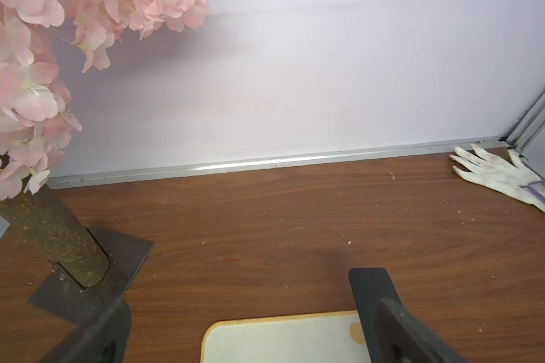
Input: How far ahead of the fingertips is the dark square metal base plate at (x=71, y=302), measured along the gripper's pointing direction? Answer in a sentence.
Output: Along the tool axis, the dark square metal base plate at (x=71, y=302) sits beyond the tool tip by 17.9 centimetres.
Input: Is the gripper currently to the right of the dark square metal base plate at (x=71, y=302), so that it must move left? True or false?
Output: True
